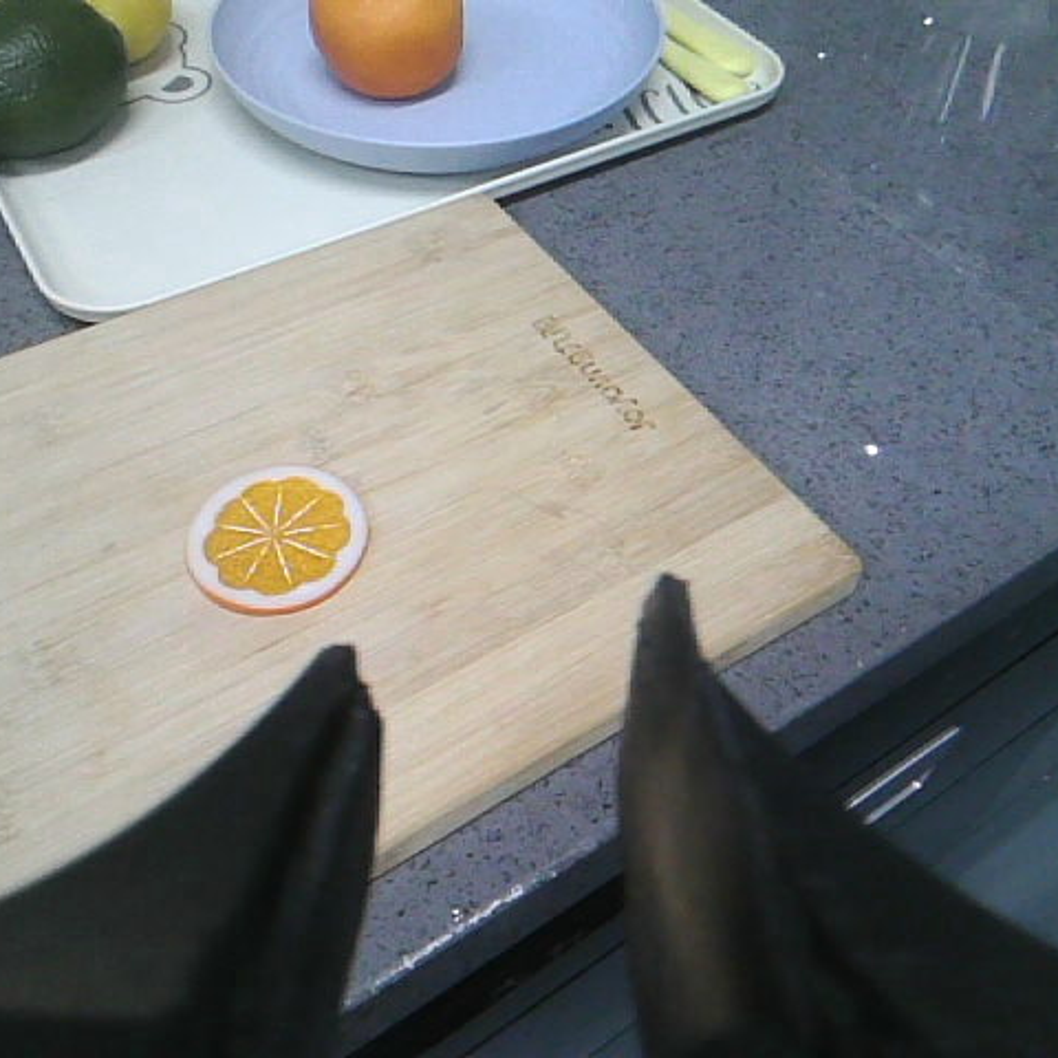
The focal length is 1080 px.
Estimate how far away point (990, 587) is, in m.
0.358
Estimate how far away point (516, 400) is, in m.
0.394
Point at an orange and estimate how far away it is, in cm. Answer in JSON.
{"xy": [393, 49], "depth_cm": 50.1}
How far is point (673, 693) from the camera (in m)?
0.108
